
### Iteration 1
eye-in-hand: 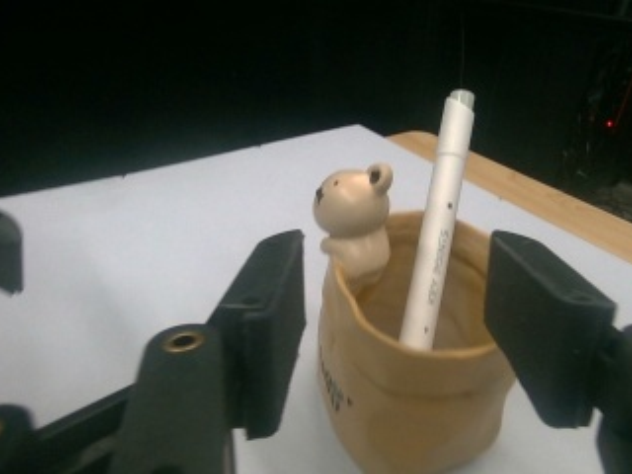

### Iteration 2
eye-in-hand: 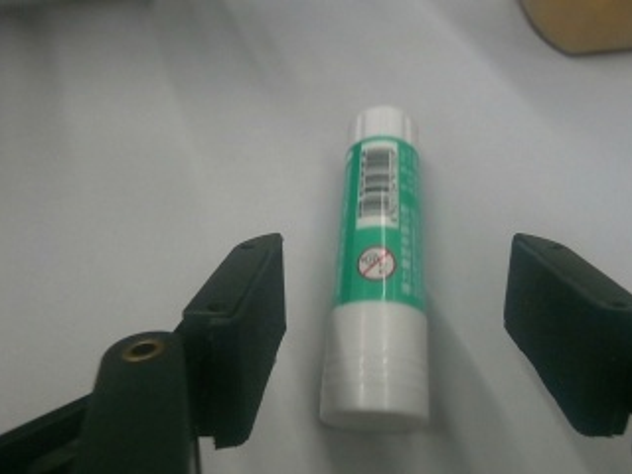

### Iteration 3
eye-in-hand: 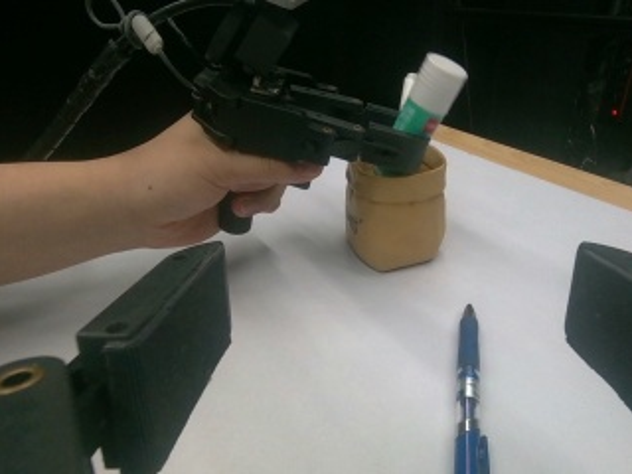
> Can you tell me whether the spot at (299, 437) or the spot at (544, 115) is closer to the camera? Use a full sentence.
Of the spot at (544, 115) and the spot at (299, 437), the one nearer the lens is the spot at (299, 437).
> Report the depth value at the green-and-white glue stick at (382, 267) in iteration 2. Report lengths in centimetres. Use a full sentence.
The estimated depth of the green-and-white glue stick at (382, 267) in iteration 2 from the camera is 10.8 cm.
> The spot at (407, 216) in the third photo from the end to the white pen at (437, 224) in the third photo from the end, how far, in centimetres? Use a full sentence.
The direct distance between the spot at (407, 216) in the third photo from the end and the white pen at (437, 224) in the third photo from the end works out to 1.8 cm.
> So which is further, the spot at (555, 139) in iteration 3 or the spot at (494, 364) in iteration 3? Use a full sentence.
Depth comparison of the spot at (555, 139) in iteration 3 and the spot at (494, 364) in iteration 3: the farther is the spot at (555, 139) in iteration 3.
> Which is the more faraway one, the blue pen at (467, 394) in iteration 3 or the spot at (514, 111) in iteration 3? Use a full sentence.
Out of the blue pen at (467, 394) in iteration 3 and the spot at (514, 111) in iteration 3, the one further from the camera is the spot at (514, 111) in iteration 3.
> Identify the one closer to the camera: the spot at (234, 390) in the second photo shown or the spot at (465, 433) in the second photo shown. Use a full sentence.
Between the spot at (234, 390) in the second photo shown and the spot at (465, 433) in the second photo shown, the one closer to the camera is the spot at (234, 390) in the second photo shown.
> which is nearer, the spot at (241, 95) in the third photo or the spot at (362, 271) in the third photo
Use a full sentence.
Weighing the spot at (241, 95) in the third photo against the spot at (362, 271) in the third photo for camera distance, the nearer is the spot at (241, 95) in the third photo.
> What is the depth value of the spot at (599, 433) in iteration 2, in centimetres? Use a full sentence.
The spot at (599, 433) in iteration 2 appears at a camera distance of 6.8 cm.
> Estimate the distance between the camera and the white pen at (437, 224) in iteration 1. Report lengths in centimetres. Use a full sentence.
The depth of the white pen at (437, 224) in iteration 1 is 15.9 cm.
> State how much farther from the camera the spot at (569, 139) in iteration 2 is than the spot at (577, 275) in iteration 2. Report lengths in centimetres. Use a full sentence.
Relative to the spot at (577, 275) in iteration 2, the spot at (569, 139) in iteration 2 is further back by 8.5 cm.
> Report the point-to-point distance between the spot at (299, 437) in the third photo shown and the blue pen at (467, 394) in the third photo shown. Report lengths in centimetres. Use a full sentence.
The spot at (299, 437) in the third photo shown and the blue pen at (467, 394) in the third photo shown are 8.5 cm apart.
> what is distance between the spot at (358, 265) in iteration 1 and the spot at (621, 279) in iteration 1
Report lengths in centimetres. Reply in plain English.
Straight-line distance, the spot at (358, 265) in iteration 1 to the spot at (621, 279) in iteration 1: 21.6 cm.
